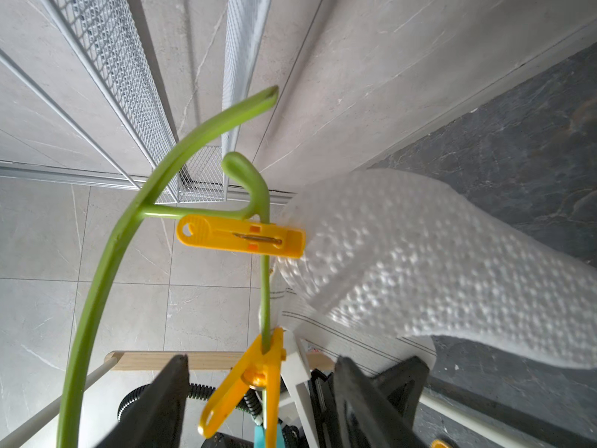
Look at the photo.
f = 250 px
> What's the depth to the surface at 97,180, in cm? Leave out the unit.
65.7
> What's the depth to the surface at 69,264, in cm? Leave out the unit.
63.2
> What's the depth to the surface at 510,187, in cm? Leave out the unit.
29.5
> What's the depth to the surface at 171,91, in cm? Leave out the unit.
33.1
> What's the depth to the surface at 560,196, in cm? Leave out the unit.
25.8
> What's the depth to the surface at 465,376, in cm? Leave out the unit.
32.3
